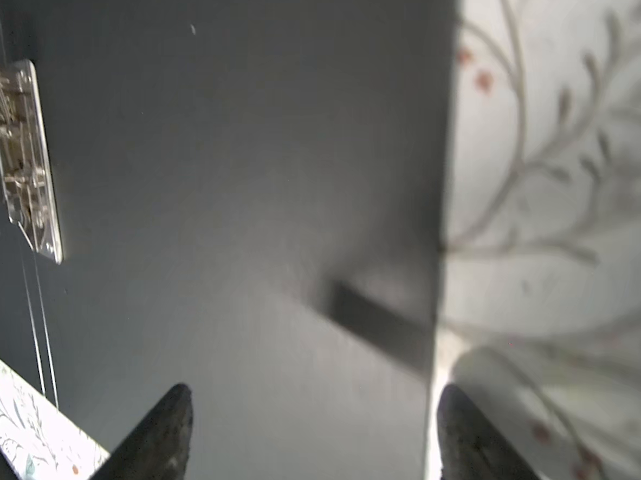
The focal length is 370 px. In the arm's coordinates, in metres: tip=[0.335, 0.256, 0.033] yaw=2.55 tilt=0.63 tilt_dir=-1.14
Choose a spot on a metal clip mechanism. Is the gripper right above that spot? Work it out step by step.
Metal clip mechanism: at (11, 142)
Spot straight below the gripper: (348, 363)
Gap right in the image: about -0.196 m
Gap up in the image: about 0.062 m
Image right, in the arm's axes = (cos(yaw), sin(yaw)) = (cos(2.55), sin(2.55)) = (-0.830, 0.558)
Image up, in the arm's axes = (-sin(yaw), cos(yaw)) = (-0.558, -0.830)
Move = gap right * image right + gap up * image up = -0.196 * (-0.830, 0.558) + 0.062 * (-0.558, -0.830) = (0.128, -0.161) m
New position = tip + move = (0.335, 0.256) + (0.128, -0.161) = (0.463, 0.095) m
Distance to move = sqrt(0.128^2 + (-0.161)^2) = 0.206 m
Lined up (within 0.02 m)? 0.206 >= 0.02, so no
